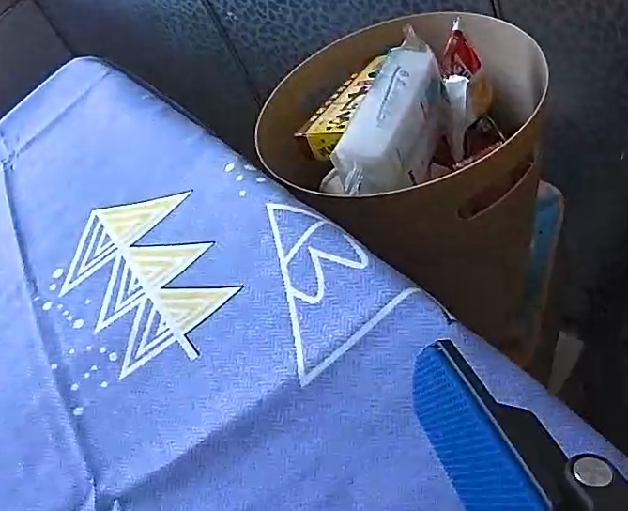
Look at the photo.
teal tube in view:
No.
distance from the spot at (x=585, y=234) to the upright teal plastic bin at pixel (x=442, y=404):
No upright teal plastic bin visible.
